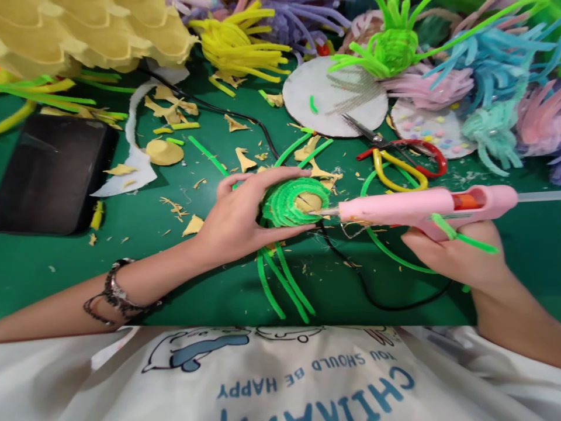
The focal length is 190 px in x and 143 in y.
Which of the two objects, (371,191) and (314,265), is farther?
(371,191)

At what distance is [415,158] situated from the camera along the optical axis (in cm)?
25.2

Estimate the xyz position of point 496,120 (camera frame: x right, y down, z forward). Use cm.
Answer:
(25.6, -14.1, 21.0)

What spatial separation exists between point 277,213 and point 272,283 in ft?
0.38

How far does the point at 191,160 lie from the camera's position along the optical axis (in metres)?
0.23

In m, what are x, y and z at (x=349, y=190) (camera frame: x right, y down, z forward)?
(0.088, -0.033, 0.235)

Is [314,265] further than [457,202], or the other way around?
[314,265]

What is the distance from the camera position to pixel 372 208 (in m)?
0.13

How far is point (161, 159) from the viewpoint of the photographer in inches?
8.57

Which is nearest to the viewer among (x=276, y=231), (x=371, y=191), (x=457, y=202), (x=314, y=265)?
(x=457, y=202)

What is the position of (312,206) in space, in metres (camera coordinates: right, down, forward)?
(0.027, -0.005, 0.156)

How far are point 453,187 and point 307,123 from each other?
0.754 feet

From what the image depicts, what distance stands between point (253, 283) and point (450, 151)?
340mm

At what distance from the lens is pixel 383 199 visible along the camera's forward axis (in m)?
0.13

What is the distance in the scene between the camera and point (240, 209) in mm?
143

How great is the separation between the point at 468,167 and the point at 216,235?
1.160 feet

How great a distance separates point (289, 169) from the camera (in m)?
0.14

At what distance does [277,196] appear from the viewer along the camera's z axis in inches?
5.94

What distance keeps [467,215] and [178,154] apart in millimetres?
279

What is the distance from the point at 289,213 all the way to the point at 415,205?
8.7 cm

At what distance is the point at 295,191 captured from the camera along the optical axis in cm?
14.8

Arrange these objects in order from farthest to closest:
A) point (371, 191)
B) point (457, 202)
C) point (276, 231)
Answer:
point (371, 191), point (276, 231), point (457, 202)
